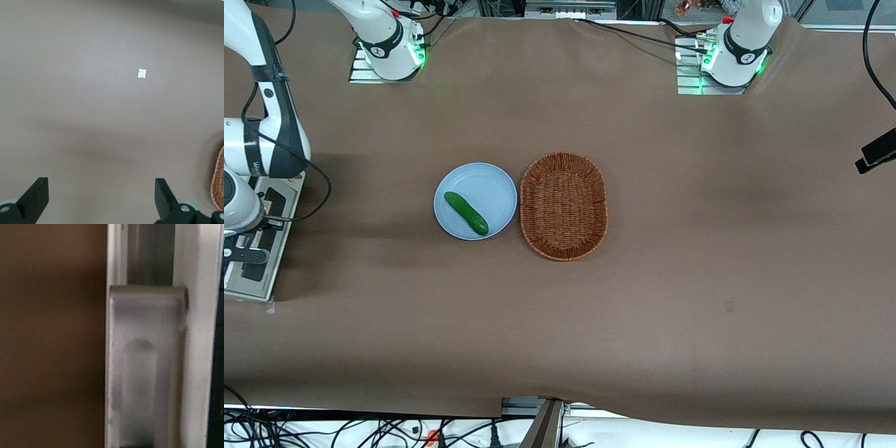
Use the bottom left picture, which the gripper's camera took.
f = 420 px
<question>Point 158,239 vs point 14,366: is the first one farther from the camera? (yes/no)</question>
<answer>no</answer>
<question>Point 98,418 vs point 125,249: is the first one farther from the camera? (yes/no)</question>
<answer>yes</answer>
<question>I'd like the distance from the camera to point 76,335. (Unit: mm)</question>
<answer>roughly 333 millimetres</answer>
